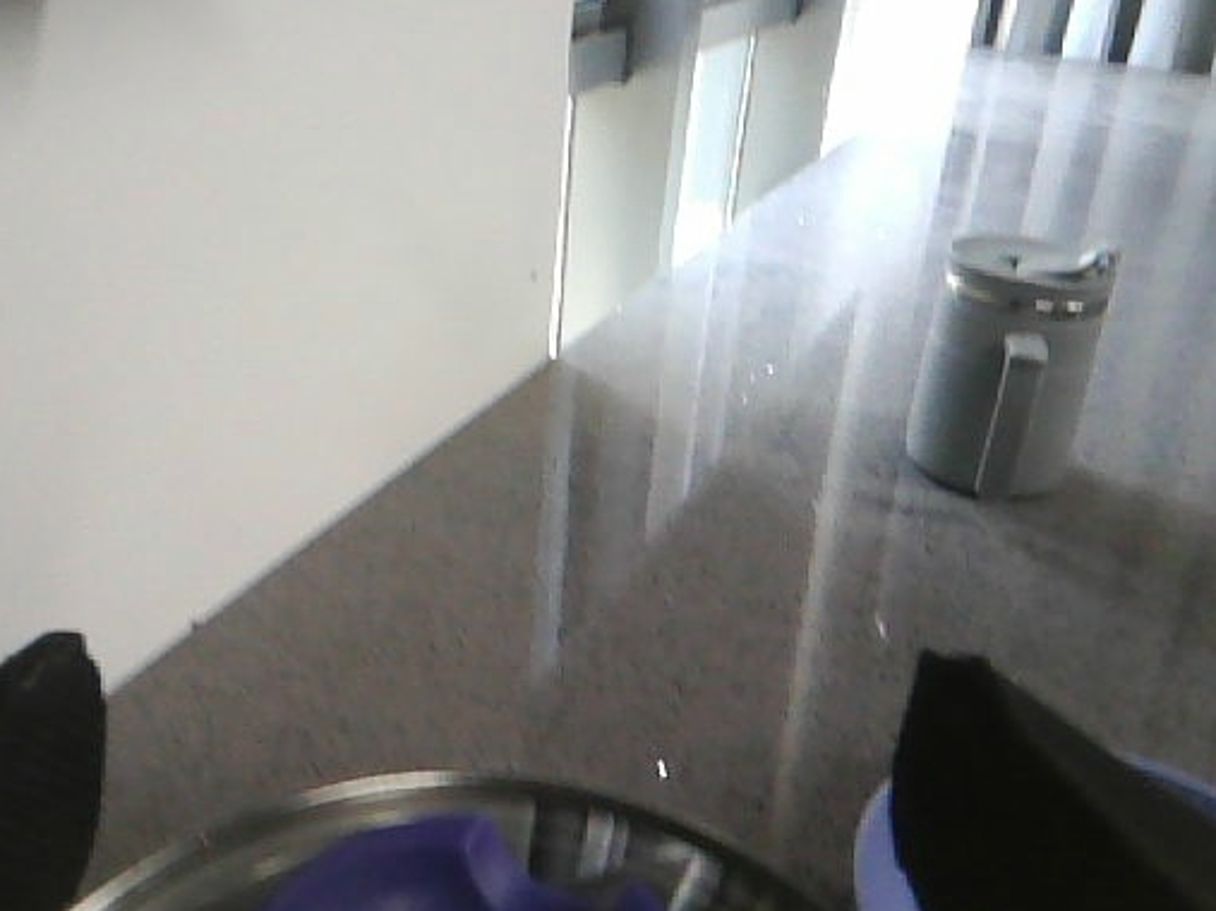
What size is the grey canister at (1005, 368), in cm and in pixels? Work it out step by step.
True size ≈ 14.6 cm
Opposite edges: (975, 494), (1037, 240)
Apparent size = sqrt((1037 - 975)^2 + (494 - 240)^2) = 261 px
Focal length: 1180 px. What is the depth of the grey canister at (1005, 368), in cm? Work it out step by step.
Depth = focal length * true size / apparent size = 1180 * 14.6 / 261 = 66.0 cm
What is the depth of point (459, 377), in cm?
68.3
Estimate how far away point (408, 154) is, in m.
0.57
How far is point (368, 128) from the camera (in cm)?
53.7
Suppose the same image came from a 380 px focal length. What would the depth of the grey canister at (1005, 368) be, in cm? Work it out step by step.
Depth = focal length * true size / apparent size = 380 * 14.6 / 261 = 21.3 cm
